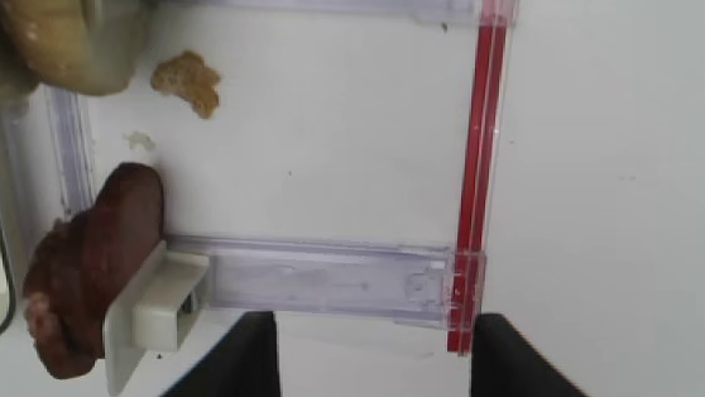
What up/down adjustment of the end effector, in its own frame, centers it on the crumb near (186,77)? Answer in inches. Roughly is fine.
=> Up 1 inch
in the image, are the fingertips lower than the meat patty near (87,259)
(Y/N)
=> Y
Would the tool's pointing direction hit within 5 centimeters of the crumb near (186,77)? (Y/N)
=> N
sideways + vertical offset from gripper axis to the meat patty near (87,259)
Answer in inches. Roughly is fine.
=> Left 4 inches, down 1 inch
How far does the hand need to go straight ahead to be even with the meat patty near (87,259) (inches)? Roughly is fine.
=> 4 inches
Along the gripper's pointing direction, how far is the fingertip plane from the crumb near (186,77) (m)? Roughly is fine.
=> 0.14 meters
